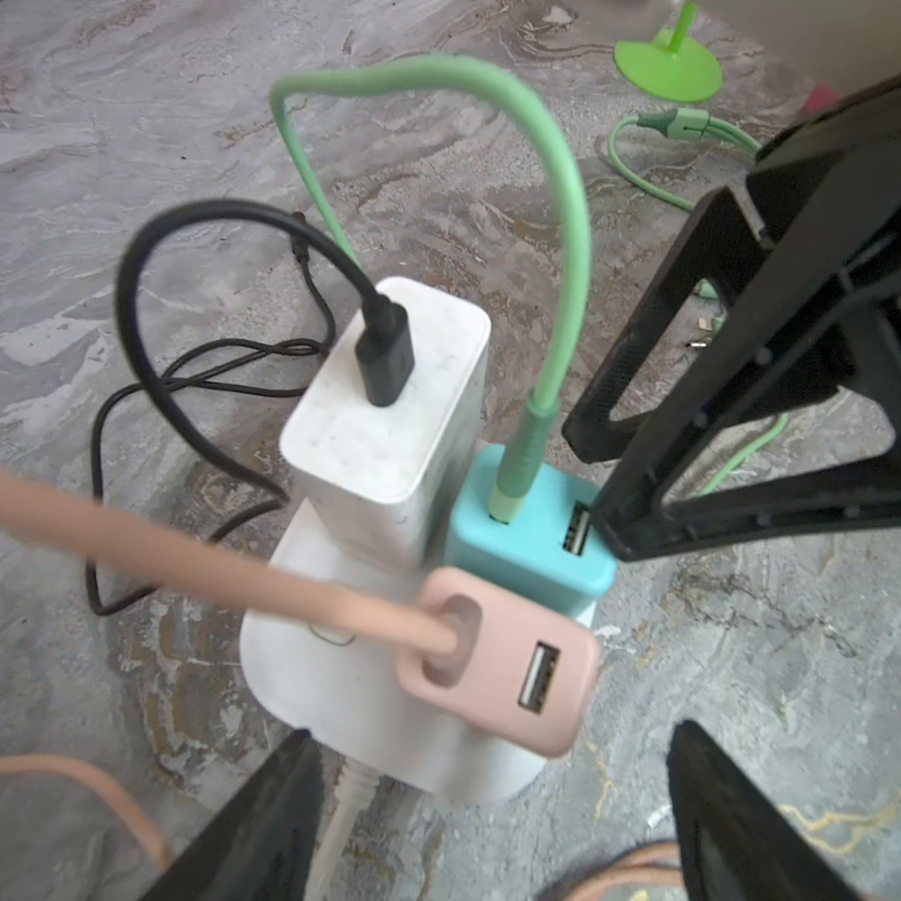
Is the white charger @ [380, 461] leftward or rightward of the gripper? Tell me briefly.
For the white charger @ [380, 461], it's left.
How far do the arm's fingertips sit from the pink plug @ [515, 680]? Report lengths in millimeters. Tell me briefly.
approx 13 mm
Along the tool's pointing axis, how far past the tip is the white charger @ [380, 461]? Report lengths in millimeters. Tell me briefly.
36 mm.
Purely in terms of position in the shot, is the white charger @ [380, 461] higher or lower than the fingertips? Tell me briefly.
The white charger @ [380, 461] is higher in the shot.
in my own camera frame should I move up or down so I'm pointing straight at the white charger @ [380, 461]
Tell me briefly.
The answer is up.
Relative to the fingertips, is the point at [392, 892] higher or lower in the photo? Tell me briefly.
In the photo, the point at [392, 892] appears lower than the fingertips.
